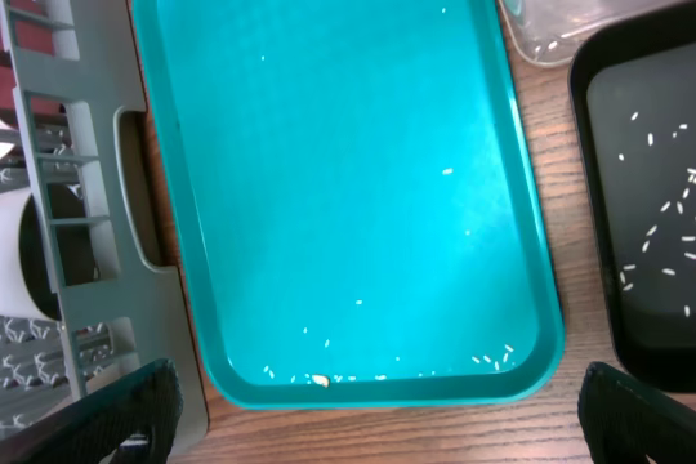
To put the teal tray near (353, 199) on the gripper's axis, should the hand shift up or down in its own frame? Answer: down
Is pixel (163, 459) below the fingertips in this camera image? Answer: yes
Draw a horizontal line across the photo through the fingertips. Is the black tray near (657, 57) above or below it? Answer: above
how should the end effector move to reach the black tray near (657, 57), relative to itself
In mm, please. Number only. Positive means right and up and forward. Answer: [154, 63, 178]
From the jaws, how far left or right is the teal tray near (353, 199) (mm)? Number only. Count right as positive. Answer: -19
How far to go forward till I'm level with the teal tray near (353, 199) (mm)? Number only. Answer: 222
